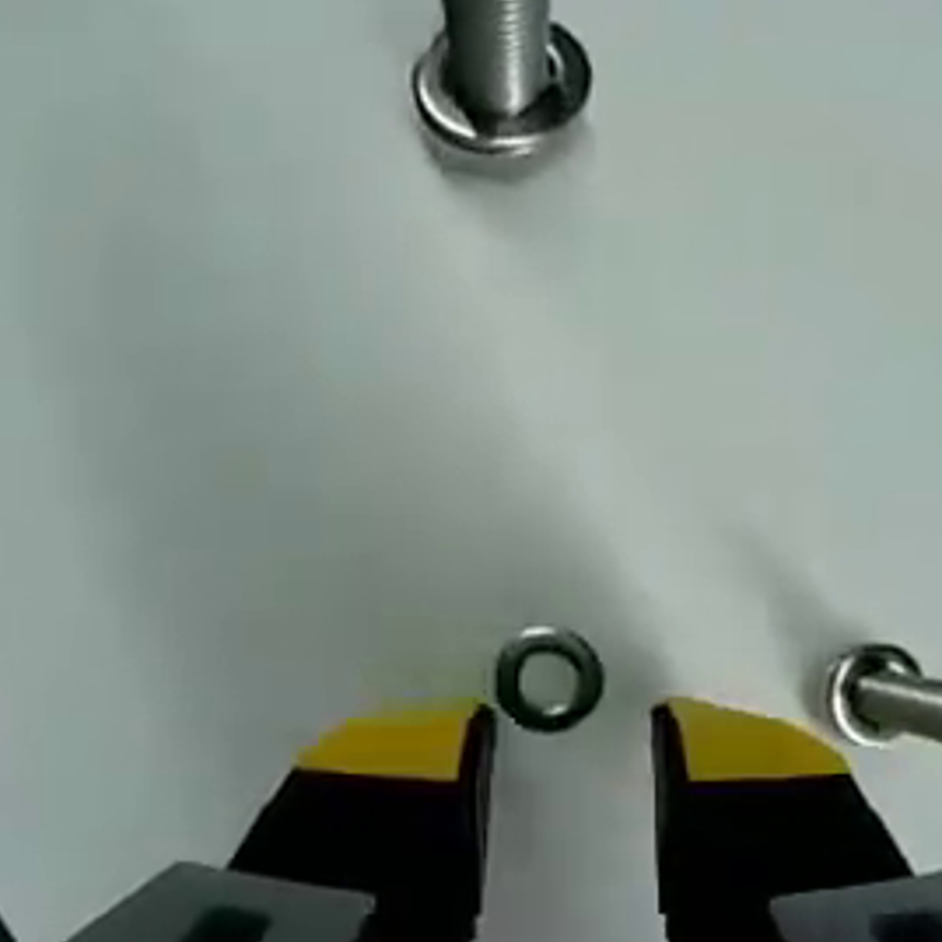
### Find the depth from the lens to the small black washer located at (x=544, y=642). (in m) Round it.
0.13 metres.

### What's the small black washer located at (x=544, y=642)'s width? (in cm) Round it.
2 centimetres.

